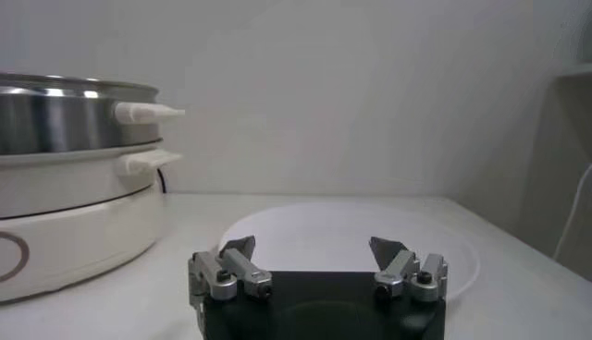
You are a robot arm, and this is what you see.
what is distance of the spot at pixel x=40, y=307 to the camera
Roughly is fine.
30 cm
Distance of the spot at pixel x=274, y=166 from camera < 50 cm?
no
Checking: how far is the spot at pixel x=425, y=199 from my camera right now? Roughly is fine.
70 cm
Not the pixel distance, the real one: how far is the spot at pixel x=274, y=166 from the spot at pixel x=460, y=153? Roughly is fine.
43 cm
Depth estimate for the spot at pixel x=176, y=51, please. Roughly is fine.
66 cm
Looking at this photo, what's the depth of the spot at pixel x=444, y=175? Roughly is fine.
71 cm
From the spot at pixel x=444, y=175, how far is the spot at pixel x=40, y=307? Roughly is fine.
73 cm
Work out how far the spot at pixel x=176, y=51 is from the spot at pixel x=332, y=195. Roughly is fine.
48 cm
